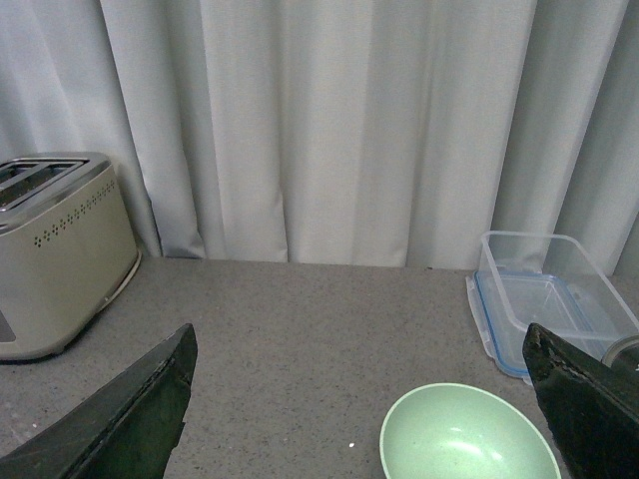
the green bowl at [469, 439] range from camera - 36.4 cm
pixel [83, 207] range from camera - 50.4 cm
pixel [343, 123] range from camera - 52.6 cm
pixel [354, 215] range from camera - 59.2 cm
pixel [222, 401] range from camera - 41.8 cm
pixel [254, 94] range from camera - 50.6 cm
